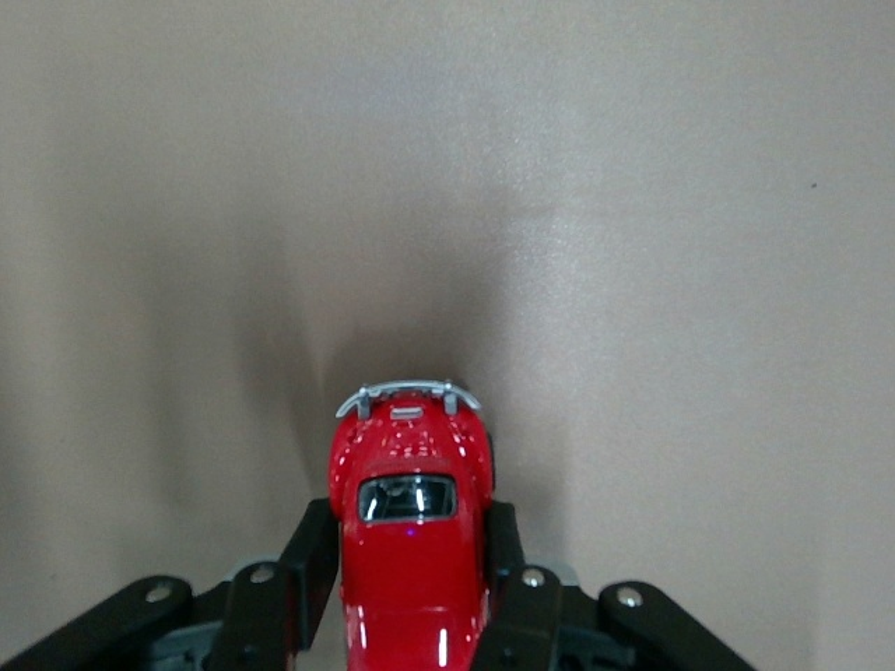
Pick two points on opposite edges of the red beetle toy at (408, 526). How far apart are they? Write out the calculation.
True size ≈ 3.5 cm
Endpoints: (340, 526), (485, 526)
Size in the image = 485 - 340 = 145 px
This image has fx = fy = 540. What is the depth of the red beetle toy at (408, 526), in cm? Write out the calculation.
Depth = focal length × true size / size in the image = 540 × 3.5 / 145 = 13.0 cm
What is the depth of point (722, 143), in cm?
14.6
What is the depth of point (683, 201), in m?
0.15
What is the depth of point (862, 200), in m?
0.15
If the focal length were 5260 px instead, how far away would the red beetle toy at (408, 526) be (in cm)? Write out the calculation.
Depth = focal length × true size / size in the image = 5260 × 3.5 / 145 = 127.0 cm
